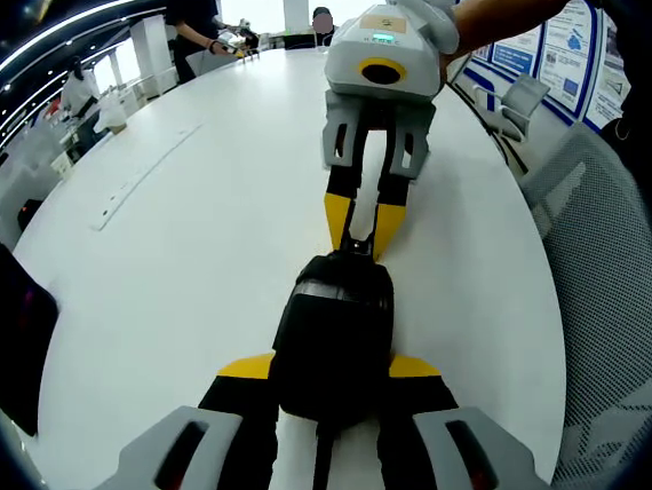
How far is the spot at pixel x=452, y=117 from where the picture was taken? 42.2 cm
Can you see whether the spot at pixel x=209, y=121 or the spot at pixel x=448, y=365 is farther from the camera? the spot at pixel x=209, y=121
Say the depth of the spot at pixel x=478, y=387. 13.3 cm
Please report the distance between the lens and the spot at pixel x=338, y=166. 17.9 cm
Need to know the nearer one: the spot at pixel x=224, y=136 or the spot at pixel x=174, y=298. the spot at pixel x=174, y=298
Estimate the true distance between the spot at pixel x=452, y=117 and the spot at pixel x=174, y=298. 57.7 cm
